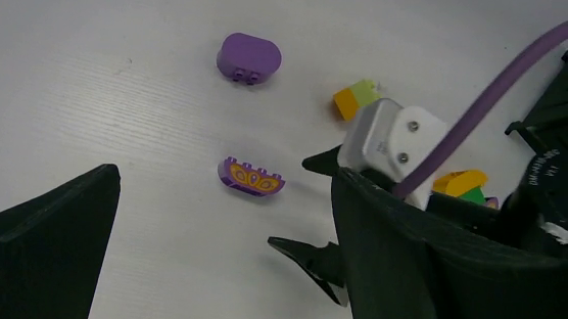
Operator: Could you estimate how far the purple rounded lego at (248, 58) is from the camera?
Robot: 40.3 centimetres
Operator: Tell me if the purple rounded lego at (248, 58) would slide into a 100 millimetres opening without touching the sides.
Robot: Yes
